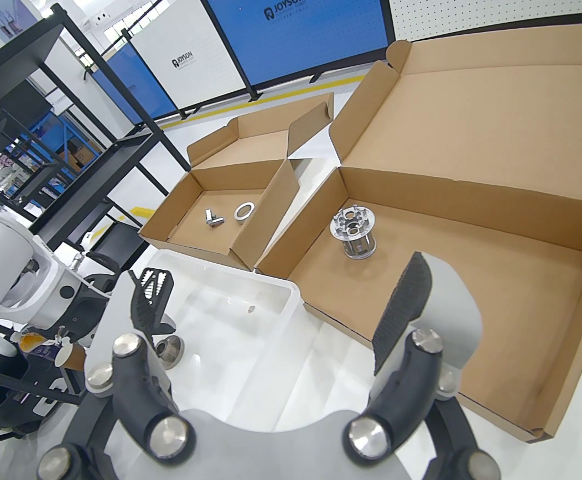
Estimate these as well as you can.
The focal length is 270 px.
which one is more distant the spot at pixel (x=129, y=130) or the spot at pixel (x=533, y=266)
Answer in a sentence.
Of the spot at pixel (x=129, y=130) and the spot at pixel (x=533, y=266), the one with the larger depth is the spot at pixel (x=129, y=130).
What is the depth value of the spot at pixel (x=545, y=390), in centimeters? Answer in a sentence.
The z-distance from the camera to the spot at pixel (x=545, y=390) is 20.5 cm.
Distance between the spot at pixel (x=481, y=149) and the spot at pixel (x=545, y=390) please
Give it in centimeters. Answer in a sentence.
The segment joining the spot at pixel (x=481, y=149) and the spot at pixel (x=545, y=390) has a length of 24.4 cm.
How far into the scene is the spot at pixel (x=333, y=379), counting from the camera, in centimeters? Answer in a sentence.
The distance from the camera to the spot at pixel (x=333, y=379) is 29.6 cm.
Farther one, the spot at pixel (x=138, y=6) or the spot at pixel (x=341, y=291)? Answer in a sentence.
Of the spot at pixel (x=138, y=6) and the spot at pixel (x=341, y=291), the more remote from the camera is the spot at pixel (x=138, y=6).
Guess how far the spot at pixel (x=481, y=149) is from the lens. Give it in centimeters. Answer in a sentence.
Along the camera's viewing axis, the spot at pixel (x=481, y=149) is 29.8 cm out.
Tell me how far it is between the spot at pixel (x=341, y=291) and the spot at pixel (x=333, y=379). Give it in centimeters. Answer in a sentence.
The direct distance between the spot at pixel (x=341, y=291) and the spot at pixel (x=333, y=379) works out to 10.4 cm.
